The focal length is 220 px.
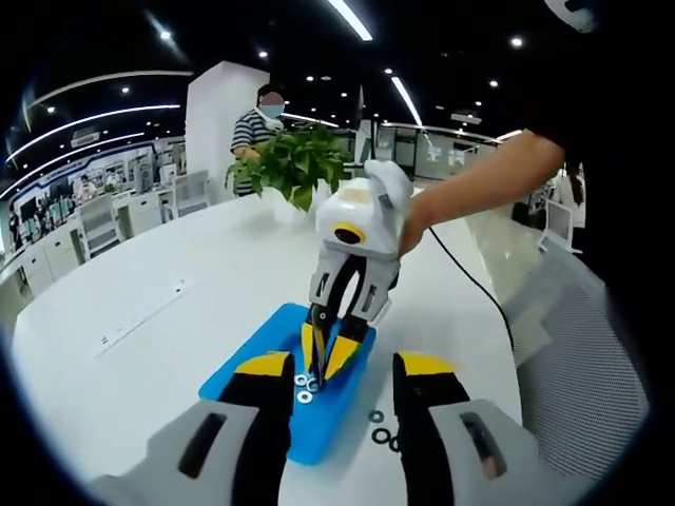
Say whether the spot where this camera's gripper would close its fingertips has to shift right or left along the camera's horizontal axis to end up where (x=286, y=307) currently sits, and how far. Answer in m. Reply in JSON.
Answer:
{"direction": "left", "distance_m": 0.074}

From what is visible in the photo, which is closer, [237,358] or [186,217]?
[237,358]

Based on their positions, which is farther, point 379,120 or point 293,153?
point 379,120

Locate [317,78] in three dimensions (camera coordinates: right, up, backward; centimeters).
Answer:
(-46.5, 338.6, -331.0)

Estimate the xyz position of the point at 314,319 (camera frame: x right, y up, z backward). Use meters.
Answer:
(-0.026, -0.064, -0.208)

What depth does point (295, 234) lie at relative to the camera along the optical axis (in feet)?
2.11

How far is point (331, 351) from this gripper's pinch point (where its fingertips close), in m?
0.08

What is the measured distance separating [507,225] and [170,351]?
520.6 centimetres

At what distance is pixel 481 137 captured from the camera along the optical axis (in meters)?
4.63

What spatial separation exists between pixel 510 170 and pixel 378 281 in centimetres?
21.5

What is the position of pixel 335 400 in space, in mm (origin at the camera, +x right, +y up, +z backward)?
(-7, -158, -203)

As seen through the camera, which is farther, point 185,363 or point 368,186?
point 185,363

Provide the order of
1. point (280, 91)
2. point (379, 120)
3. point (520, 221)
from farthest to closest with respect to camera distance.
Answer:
point (379, 120)
point (520, 221)
point (280, 91)

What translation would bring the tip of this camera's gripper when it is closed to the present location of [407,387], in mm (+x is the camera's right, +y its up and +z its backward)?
(24, 3, 38)

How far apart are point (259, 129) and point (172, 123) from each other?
4.34m

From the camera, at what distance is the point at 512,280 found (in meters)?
1.85

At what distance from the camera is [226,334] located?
0.915ft

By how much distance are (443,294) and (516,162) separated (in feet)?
0.89

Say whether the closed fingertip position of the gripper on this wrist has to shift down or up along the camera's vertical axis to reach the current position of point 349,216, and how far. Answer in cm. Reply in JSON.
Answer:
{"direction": "up", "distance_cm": 8.7}

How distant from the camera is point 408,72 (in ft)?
9.30

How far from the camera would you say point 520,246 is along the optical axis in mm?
2734

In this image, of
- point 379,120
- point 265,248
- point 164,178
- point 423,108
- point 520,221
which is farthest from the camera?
point 379,120

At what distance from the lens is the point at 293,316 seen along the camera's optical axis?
274 mm

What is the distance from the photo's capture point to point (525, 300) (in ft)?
0.97

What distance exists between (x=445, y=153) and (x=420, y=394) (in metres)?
6.48

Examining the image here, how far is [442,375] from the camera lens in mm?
82

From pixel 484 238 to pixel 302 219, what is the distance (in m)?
3.20
